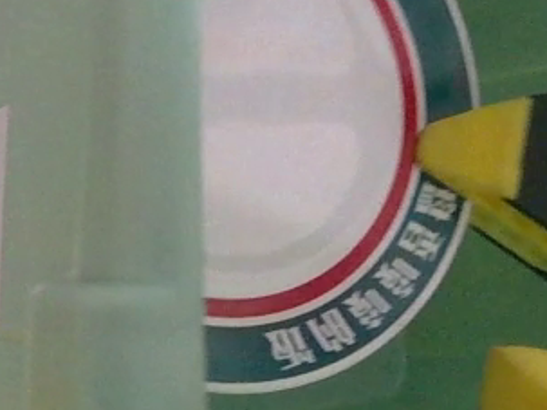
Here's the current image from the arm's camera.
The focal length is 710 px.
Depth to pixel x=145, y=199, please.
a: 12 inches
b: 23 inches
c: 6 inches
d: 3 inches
d: 3 inches
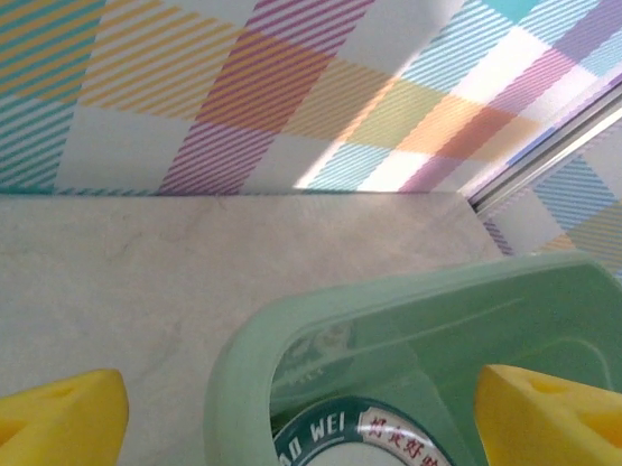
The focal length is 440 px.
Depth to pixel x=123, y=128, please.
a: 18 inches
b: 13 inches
b: 13 inches
